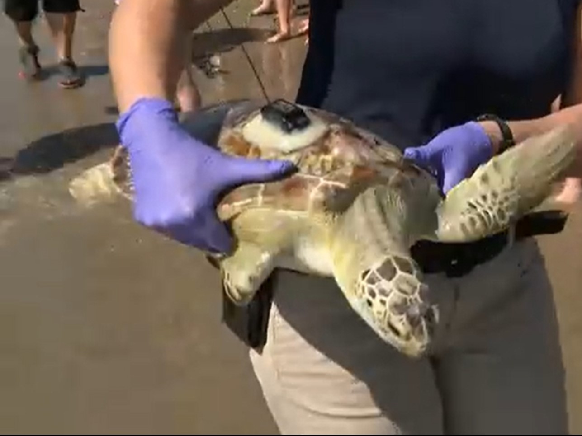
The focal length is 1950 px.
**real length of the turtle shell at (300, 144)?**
Best guess, 0.34 meters.

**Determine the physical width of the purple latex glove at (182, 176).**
It's about 0.11 meters across.

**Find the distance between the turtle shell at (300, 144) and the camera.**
Somewhere near 2.04 meters.

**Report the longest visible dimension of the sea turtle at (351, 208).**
0.49 meters, roughly.

